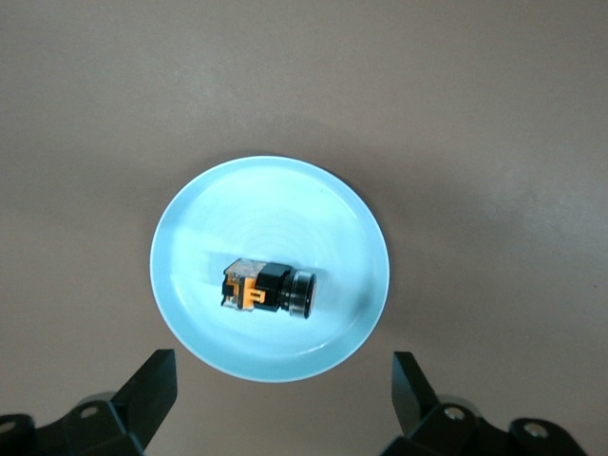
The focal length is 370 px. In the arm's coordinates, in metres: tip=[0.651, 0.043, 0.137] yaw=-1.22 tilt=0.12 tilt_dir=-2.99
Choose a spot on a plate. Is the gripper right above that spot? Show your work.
Plate: pixel (332, 218)
Where the gripper would land: (296, 288)
Gap right in the picture ≈ 0.029 m
Gap up in the picture ≈ 0.046 m
Picture right, in the arm's axes = (cos(yaw), sin(yaw)) = (cos(-1.22), sin(-1.22)) = (0.344, -0.939)
Picture up, in the arm's axes = (-sin(yaw), cos(yaw)) = (0.939, 0.344)
Move = gap right · picture right + gap up · picture up = 0.029 · (0.344, -0.939) + 0.046 · (0.939, 0.344) = (0.053, -0.011) m
Goal = tip + move = (0.651, 0.043) + (0.053, -0.011) = (0.704, 0.032) m
Length of the move = √(0.053² + (-0.011)²) = 0.054 m
Lined up (within 0.02 m)? 0.054 ≥ 0.02, so no
